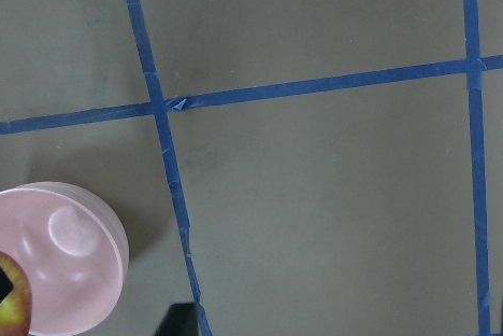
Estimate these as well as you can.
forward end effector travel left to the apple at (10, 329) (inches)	5
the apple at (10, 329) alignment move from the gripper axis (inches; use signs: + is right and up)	-8, -3
